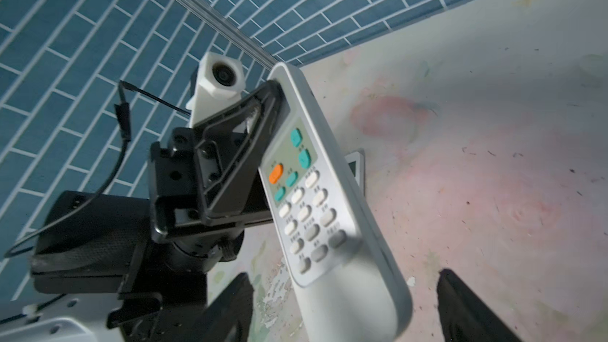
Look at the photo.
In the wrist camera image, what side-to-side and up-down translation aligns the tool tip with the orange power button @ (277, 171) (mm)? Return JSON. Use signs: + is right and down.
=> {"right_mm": -32, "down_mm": -15}
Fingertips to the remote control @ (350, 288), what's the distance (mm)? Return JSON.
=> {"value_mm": 7}
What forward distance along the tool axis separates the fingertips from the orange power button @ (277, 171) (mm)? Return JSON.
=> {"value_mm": 51}
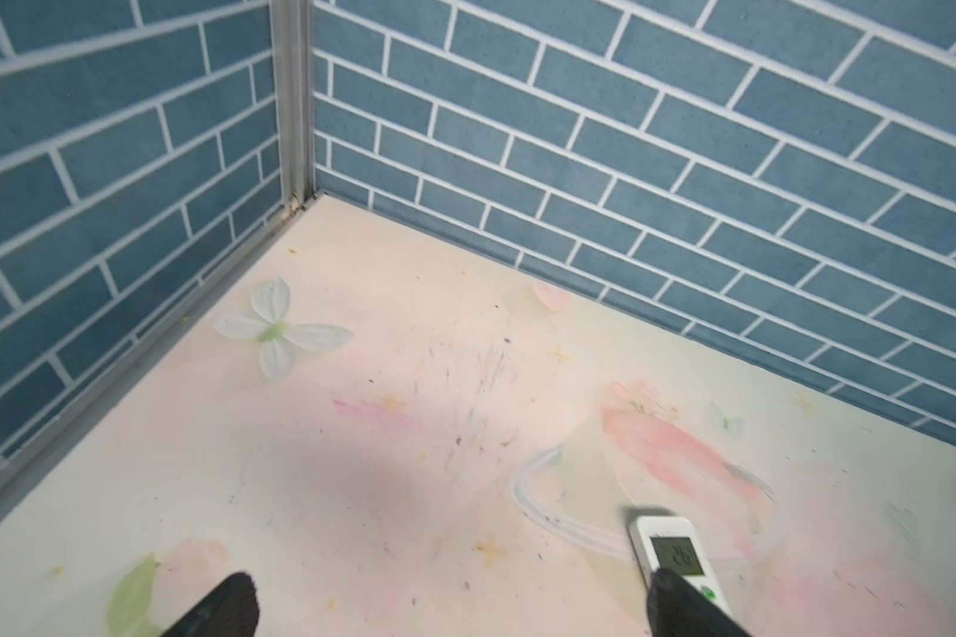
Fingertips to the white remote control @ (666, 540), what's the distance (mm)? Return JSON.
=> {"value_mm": 296}
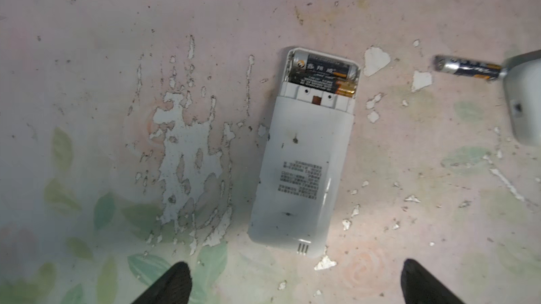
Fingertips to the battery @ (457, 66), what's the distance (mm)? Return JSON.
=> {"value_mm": 160}
